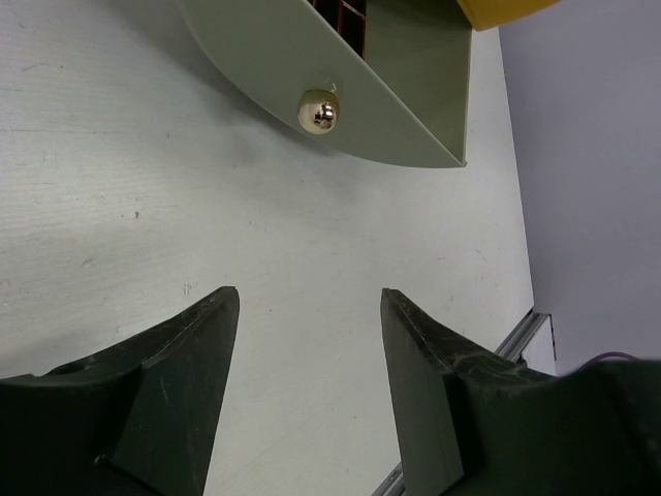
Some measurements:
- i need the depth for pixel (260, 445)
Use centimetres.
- 24.2cm
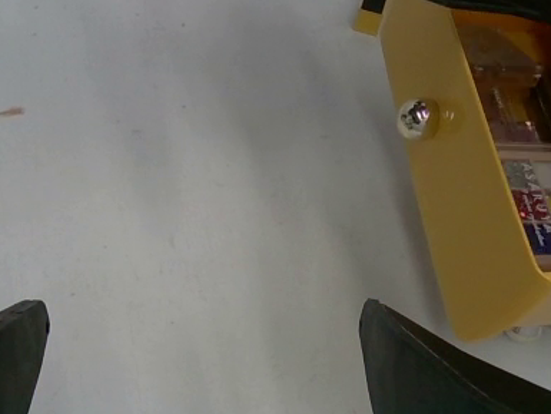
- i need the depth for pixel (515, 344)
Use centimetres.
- 39.2cm
